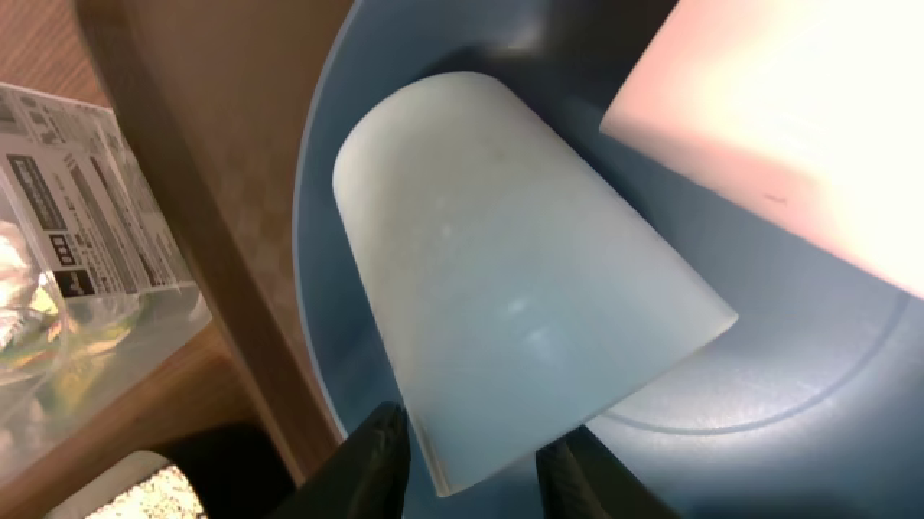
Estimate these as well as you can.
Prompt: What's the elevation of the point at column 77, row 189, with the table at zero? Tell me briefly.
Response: Relative to the table, the height of the point at column 77, row 189 is 43 mm.

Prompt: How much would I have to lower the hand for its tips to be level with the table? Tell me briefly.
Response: The tool tip's height over the table is 69 mm.

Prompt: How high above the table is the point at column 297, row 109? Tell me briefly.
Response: The point at column 297, row 109 is 0 mm above the table.

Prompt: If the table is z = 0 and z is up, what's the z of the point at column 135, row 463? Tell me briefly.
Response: Measured up from the table, the point at column 135, row 463 is at 41 mm.

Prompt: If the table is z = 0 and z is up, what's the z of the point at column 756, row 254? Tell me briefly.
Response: Measured up from the table, the point at column 756, row 254 is at 0 mm.

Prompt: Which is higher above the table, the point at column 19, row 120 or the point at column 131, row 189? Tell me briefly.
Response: The one that's higher is the point at column 19, row 120.

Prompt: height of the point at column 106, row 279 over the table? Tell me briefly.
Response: Measured up from the table, the point at column 106, row 279 is at 48 mm.

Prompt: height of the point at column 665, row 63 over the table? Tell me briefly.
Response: The point at column 665, row 63 is 63 mm above the table.

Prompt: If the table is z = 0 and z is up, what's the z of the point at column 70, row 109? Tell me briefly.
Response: Relative to the table, the height of the point at column 70, row 109 is 30 mm.

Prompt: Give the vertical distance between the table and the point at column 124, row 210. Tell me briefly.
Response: The point at column 124, row 210 is 30 mm above the table.

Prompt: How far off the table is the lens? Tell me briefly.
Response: The camera is 154 mm above the table.

